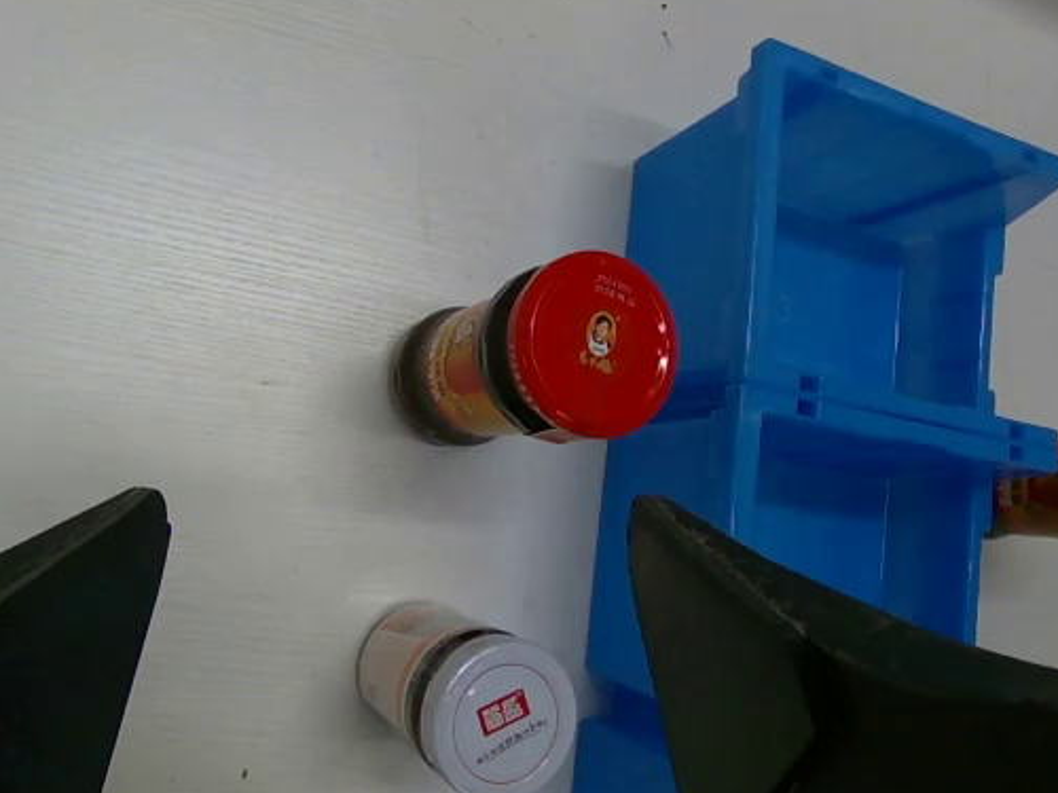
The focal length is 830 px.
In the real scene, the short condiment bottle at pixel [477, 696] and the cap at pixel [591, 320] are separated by 143 millimeters, point to point.
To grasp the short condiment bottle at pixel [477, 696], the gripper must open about 56 millimeters.
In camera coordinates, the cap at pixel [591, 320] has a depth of 286 millimeters.
